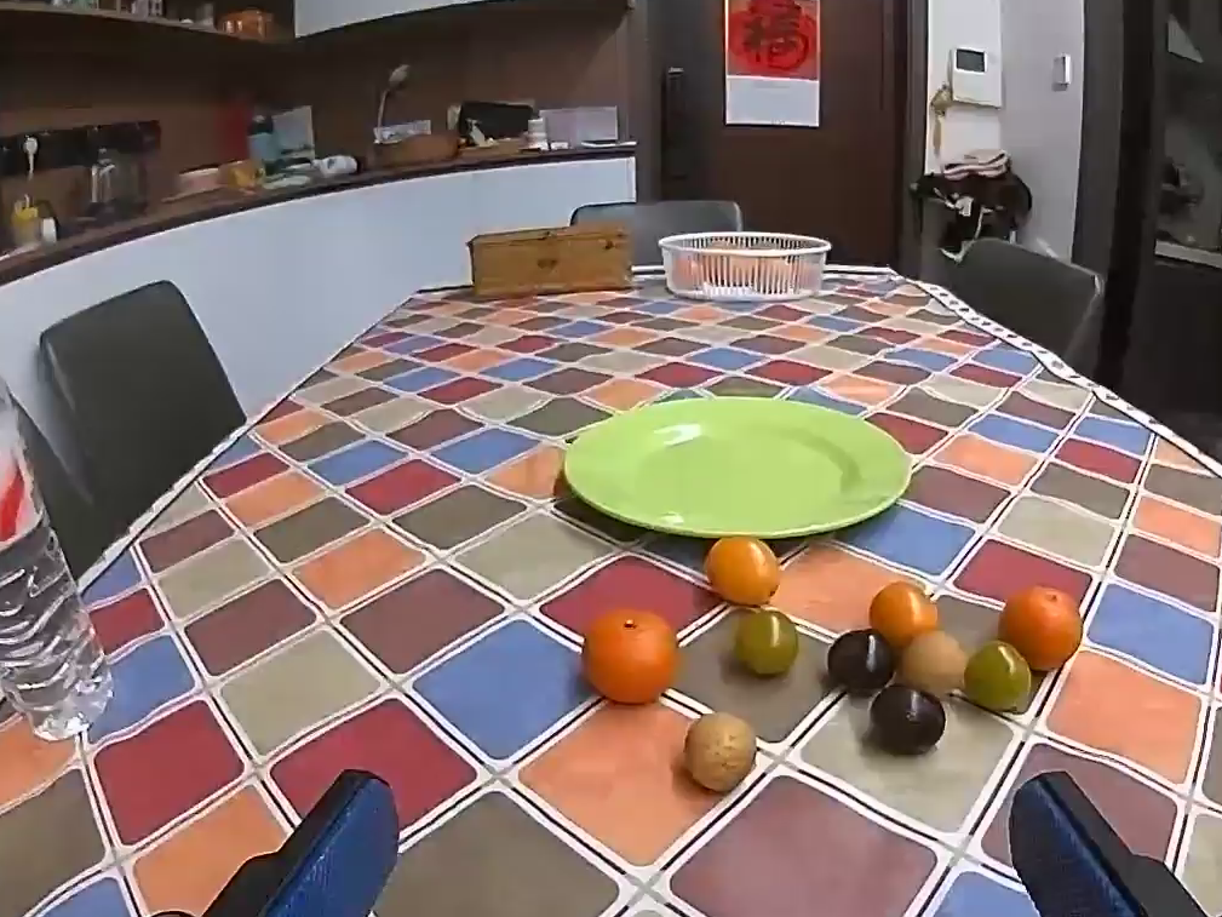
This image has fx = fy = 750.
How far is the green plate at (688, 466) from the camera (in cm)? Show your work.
True span ~ 21.7 cm
Edges: (564, 467), (908, 467)
Span in pixels = 908 - 564 = 344 px
Depth = focal length * true span / span in pixels = 750 * 21.7 / 344 = 47.3 cm
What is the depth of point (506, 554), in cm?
40.8
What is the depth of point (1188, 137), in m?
2.068
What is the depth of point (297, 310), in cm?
159.9
